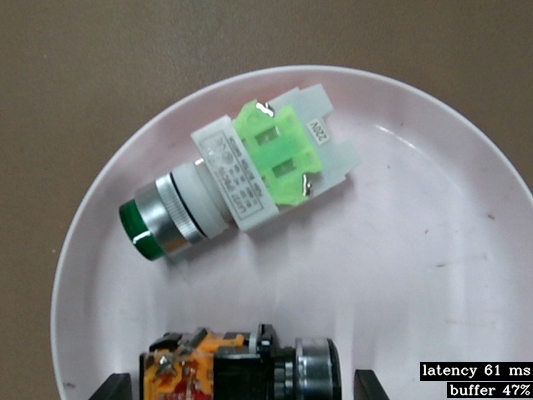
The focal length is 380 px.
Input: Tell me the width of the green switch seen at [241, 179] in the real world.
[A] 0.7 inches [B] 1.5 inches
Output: B
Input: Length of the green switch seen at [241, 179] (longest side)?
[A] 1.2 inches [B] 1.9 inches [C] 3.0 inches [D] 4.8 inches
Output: C
